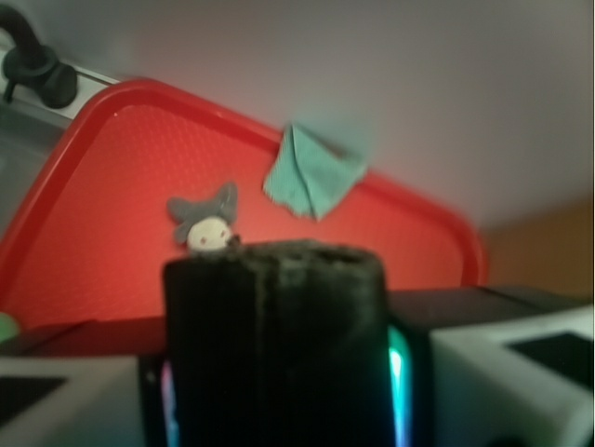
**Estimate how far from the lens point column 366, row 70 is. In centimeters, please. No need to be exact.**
about 21 centimeters

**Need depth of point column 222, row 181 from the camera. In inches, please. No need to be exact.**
about 11 inches

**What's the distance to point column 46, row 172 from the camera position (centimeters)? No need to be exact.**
about 24 centimeters

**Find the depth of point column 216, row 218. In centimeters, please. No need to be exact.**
about 23 centimeters

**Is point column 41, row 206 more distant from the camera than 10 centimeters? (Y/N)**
Y

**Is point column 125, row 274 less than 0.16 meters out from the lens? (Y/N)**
N

